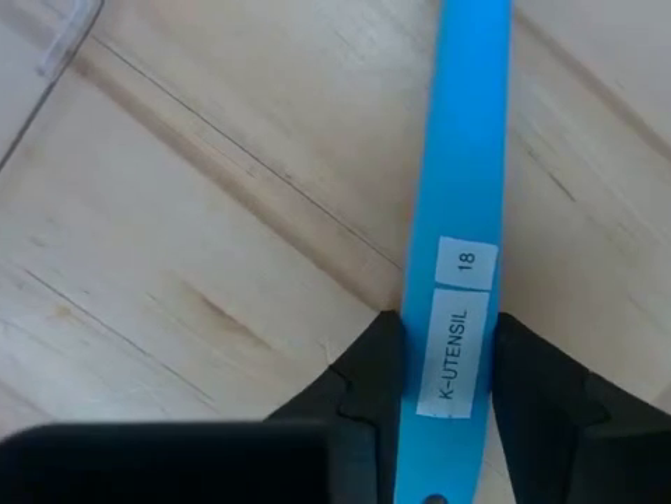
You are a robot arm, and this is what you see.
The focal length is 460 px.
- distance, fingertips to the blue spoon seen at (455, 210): 3.1 cm.
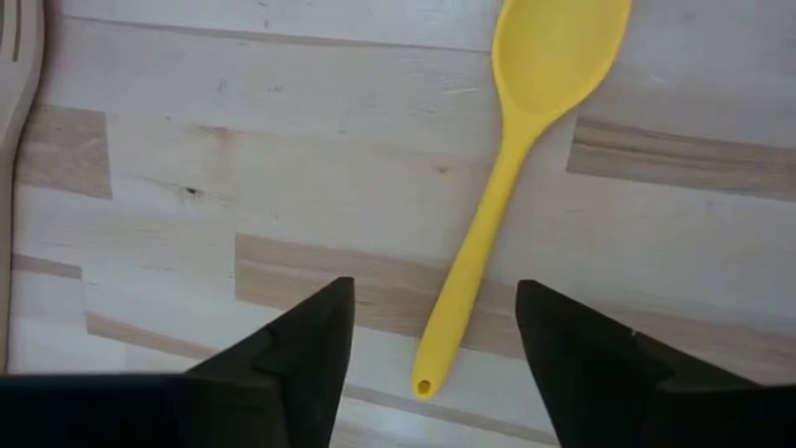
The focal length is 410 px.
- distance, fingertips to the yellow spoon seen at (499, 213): 7.3 cm.
